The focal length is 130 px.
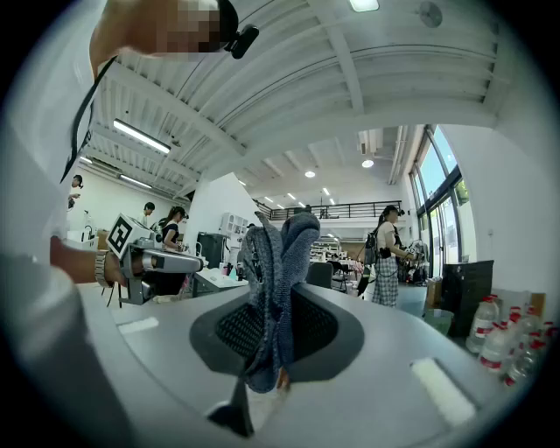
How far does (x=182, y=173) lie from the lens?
2.930 m

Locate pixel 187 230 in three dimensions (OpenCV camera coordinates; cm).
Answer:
(-224.2, 26.5, 279.7)

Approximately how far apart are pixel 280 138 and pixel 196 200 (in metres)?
2.510

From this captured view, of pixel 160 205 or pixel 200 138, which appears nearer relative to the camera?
pixel 200 138

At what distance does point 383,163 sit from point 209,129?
7.213 meters

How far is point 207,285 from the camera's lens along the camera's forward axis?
1.309 meters

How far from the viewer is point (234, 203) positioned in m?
4.698

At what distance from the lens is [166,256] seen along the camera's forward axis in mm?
170

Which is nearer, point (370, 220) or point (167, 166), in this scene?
point (167, 166)

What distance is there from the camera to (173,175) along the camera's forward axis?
341.0cm

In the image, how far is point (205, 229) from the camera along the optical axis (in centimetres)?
336.7

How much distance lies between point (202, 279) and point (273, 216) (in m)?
7.170

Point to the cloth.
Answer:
(278, 281)

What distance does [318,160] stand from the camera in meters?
6.645

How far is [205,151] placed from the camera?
2.343 meters

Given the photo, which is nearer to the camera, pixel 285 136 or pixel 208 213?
pixel 285 136

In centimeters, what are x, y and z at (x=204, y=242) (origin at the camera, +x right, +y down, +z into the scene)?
(-178.6, 54.2, 281.3)

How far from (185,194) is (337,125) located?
517.9 centimetres
